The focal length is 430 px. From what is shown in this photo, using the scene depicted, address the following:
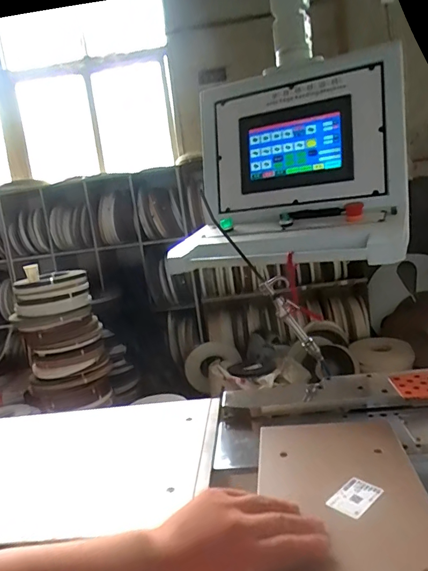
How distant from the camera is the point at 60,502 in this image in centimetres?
86.9

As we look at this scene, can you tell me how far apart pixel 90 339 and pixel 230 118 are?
1762 mm

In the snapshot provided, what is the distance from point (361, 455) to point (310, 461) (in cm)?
6.6

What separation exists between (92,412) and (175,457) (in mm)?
186

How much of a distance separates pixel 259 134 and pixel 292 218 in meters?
0.269

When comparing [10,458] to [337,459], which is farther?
[10,458]

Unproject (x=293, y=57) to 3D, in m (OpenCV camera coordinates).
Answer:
(0.194, -0.553, 1.042)

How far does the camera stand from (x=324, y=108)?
3.313 ft

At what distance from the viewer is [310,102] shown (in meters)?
1.019

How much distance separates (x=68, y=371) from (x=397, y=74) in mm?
2152

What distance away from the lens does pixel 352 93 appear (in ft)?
3.165

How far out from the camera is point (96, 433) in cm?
85.6

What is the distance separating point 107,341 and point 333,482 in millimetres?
2409

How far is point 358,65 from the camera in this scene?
0.955 meters

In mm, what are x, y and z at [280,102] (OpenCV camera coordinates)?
(164, -450, 1055)

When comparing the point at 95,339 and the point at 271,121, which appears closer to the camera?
the point at 271,121

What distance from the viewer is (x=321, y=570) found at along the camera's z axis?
39.8 cm

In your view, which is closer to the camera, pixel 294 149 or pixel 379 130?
pixel 379 130

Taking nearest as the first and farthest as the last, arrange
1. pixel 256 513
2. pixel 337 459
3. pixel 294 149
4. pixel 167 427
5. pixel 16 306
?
pixel 256 513 → pixel 337 459 → pixel 167 427 → pixel 294 149 → pixel 16 306

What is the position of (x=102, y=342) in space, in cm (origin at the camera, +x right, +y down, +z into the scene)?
(-69.6, 35.7, 268.3)

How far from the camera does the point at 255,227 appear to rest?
100.2cm

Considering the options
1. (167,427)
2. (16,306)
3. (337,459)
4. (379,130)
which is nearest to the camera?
(337,459)

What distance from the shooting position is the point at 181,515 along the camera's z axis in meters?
0.424
